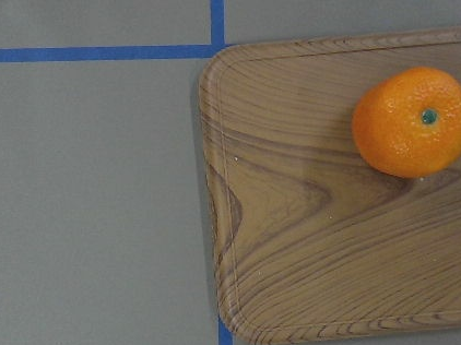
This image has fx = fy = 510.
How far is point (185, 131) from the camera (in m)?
0.372
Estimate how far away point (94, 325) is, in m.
0.369
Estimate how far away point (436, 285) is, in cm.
35.9
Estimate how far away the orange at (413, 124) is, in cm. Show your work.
Physical size ≈ 6.6 cm
Opposite edges: (387, 80), (441, 170)
Size in the image = √((441 - 387)² + (170 - 80)²) = 105 px
Distance from the camera = focal length · physical size / size in the image = 510 · 6.6 / 105 = 32.1 cm
